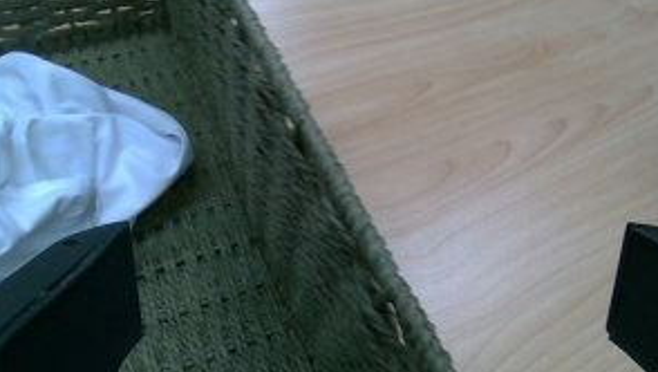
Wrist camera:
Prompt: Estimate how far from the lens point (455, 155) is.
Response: 29.5 centimetres

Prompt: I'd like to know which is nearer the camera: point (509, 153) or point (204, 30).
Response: Point (204, 30)

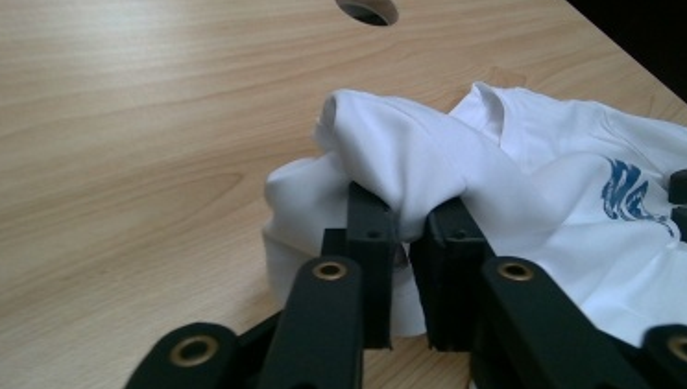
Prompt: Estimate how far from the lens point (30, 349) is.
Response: 12.8 centimetres

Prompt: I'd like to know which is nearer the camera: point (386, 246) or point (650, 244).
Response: Point (386, 246)

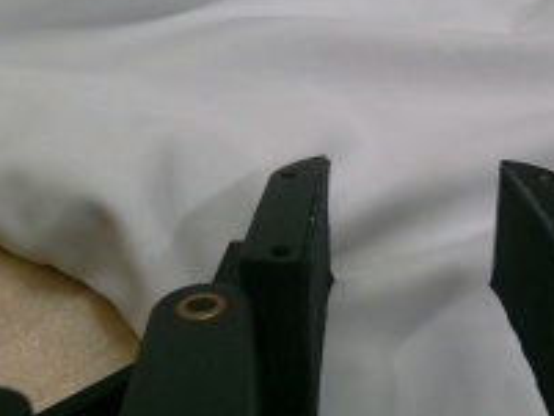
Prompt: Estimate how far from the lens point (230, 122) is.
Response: 10.5 centimetres

